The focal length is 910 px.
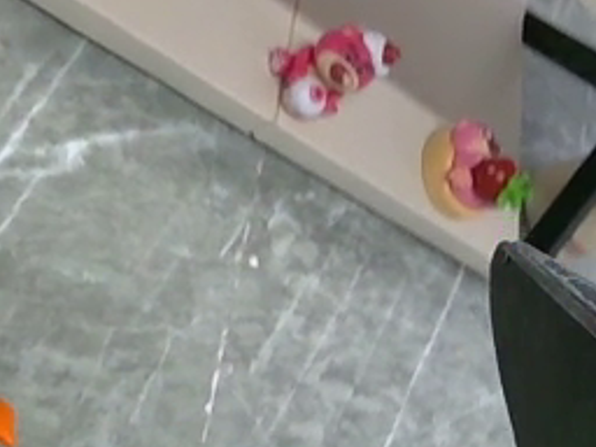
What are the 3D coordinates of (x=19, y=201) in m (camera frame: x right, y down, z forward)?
(-0.128, -0.010, 0.414)

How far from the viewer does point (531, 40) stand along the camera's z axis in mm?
721

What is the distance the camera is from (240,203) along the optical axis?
0.509 meters

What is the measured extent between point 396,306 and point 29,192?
0.847ft

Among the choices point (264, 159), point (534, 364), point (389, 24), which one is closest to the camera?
point (534, 364)

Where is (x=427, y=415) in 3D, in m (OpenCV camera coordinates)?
(0.080, 0.118, 0.582)

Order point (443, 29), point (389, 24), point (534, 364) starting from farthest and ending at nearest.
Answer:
1. point (443, 29)
2. point (389, 24)
3. point (534, 364)

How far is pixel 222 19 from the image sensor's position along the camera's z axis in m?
0.492

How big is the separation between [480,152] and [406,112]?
0.055m

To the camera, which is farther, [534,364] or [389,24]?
[389,24]

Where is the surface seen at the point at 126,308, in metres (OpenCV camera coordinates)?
(-0.083, 0.041, 0.444)

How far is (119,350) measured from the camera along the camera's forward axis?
0.436 m

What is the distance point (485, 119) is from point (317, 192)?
6.57 inches

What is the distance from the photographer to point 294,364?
51.3cm

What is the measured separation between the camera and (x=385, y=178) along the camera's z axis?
0.559 meters

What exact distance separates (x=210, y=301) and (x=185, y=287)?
0.71 inches

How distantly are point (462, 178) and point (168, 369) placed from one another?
22.4 cm

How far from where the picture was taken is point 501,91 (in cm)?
67.8

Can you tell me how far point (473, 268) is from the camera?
63.2 cm

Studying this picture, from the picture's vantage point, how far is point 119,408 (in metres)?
0.430

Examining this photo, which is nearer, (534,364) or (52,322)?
(534,364)

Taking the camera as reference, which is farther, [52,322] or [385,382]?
[385,382]

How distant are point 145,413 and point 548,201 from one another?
1.256 ft
